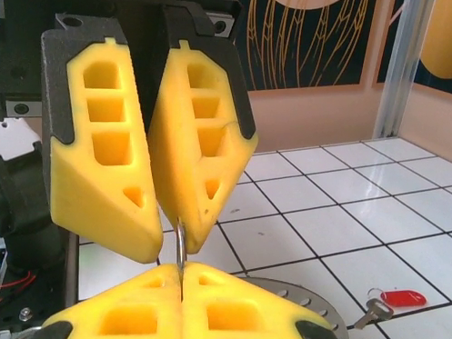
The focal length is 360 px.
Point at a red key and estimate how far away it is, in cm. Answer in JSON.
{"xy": [403, 297], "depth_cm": 39.2}
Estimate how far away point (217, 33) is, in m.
0.158
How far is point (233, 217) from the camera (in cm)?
53.6
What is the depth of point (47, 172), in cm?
10.3
